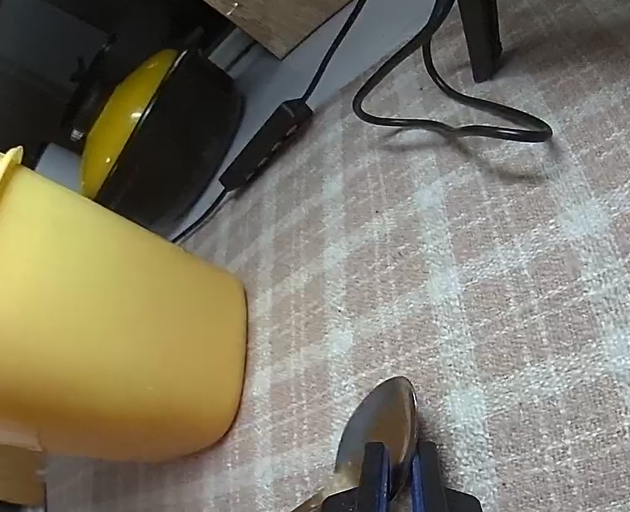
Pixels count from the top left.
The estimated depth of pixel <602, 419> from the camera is 8.4 centimeters.
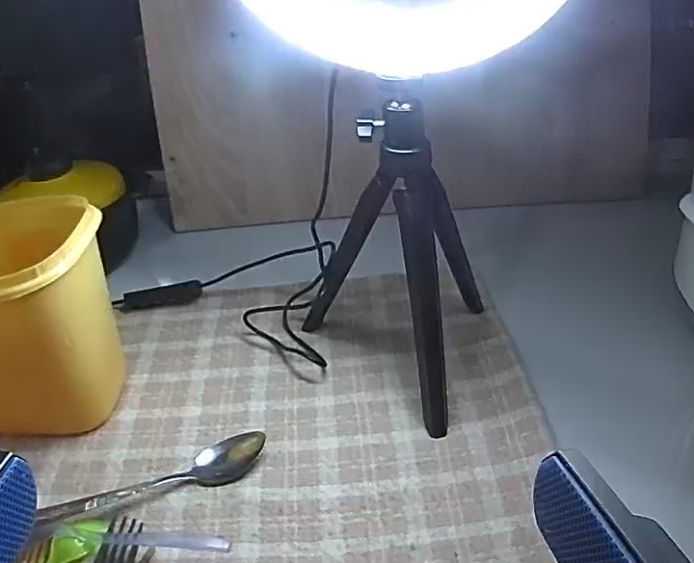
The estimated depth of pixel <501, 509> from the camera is 32.3 centimeters.
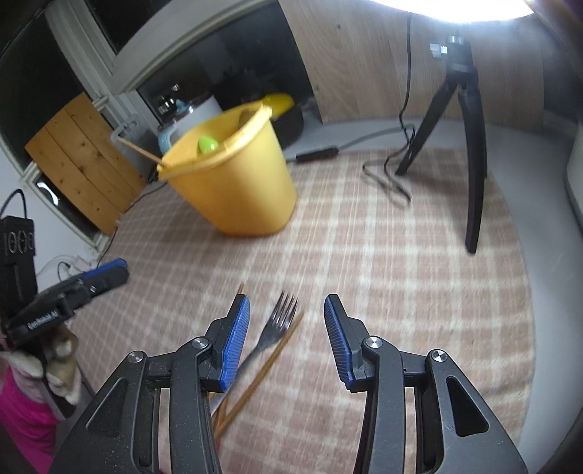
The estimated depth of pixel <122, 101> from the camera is 50.2 centimeters.
